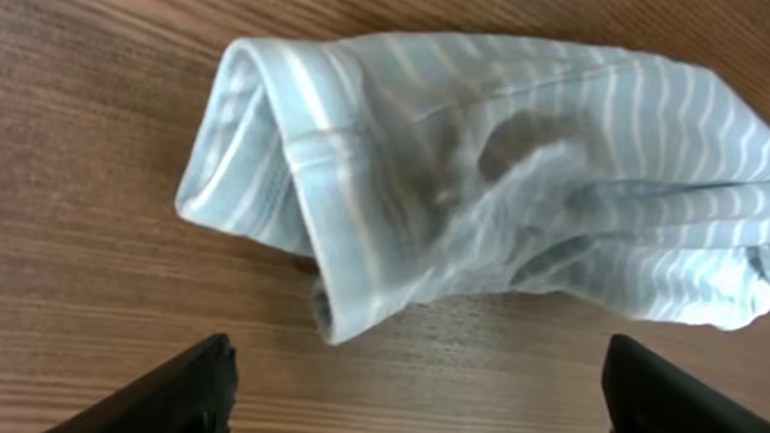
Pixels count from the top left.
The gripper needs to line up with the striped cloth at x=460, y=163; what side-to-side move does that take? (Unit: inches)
right 0.5 in

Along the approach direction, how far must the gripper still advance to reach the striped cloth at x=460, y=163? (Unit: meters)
0.057 m

